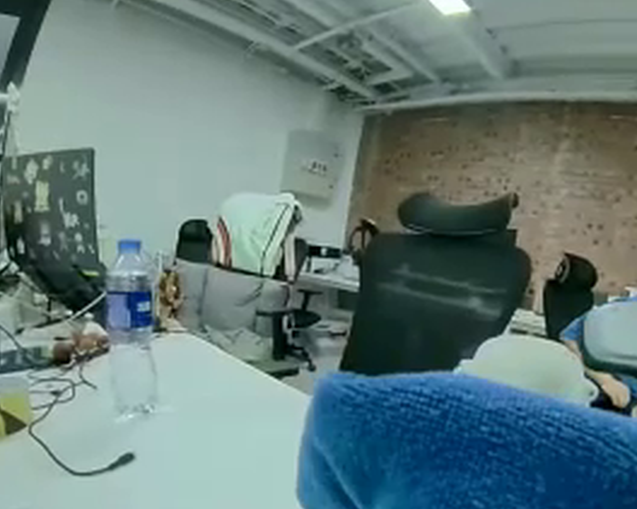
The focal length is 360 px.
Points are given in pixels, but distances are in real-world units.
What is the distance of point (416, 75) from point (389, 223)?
1480 millimetres

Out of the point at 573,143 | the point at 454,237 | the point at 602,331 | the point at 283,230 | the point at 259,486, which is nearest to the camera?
the point at 602,331

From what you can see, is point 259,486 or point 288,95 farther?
point 288,95

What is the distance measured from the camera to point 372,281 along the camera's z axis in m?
1.049

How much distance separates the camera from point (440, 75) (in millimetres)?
3351

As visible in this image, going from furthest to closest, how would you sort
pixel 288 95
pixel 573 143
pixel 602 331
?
1. pixel 288 95
2. pixel 573 143
3. pixel 602 331

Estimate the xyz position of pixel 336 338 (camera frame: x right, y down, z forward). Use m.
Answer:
(0.134, 0.727, 3.284)

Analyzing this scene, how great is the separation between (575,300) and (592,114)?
1921 millimetres

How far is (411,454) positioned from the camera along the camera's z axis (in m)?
0.067

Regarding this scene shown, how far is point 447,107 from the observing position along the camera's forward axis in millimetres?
3383

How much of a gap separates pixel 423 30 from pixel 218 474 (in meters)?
3.353

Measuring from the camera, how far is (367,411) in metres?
0.073

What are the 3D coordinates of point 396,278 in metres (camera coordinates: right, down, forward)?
(0.204, 0.061, 0.993)

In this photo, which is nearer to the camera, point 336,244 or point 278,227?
point 278,227

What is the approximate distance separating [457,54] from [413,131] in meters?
0.838

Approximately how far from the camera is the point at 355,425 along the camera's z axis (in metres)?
0.074

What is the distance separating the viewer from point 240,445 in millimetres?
444

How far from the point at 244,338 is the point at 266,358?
5.65 inches

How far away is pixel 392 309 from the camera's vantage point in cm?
96.8

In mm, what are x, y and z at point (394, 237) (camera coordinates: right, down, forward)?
(210, -52, 1070)

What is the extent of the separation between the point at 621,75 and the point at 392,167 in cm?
222.8

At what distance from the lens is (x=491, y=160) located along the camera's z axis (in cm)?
295.1

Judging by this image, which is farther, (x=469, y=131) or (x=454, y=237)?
(x=469, y=131)
